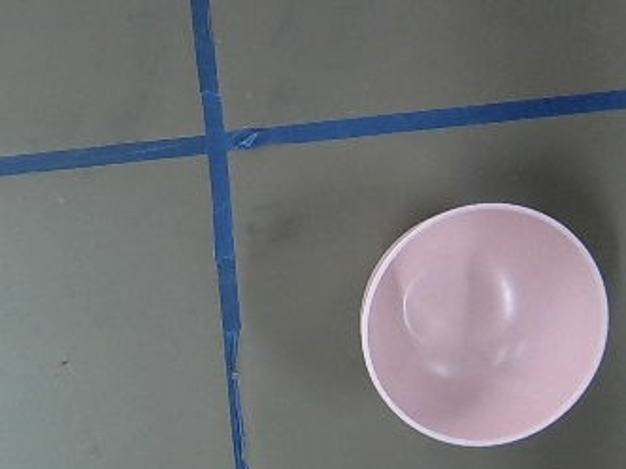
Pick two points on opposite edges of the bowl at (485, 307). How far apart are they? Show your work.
Real span ≈ 12.0 cm
Opposite edges: (484, 204), (484, 445)
Span in pixels = 445 − 204 = 241 px
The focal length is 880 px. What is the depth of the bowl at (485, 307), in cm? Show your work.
Depth = focal length × real span / span in pixels = 880 × 12.0 / 241 = 43.8 cm
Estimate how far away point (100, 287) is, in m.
0.467
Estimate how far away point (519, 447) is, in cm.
48.9
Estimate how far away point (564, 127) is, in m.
0.460
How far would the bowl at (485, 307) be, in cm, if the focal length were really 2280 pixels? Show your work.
Depth = focal length × real span / span in pixels = 2280 × 12.0 / 241 = 113.5 cm
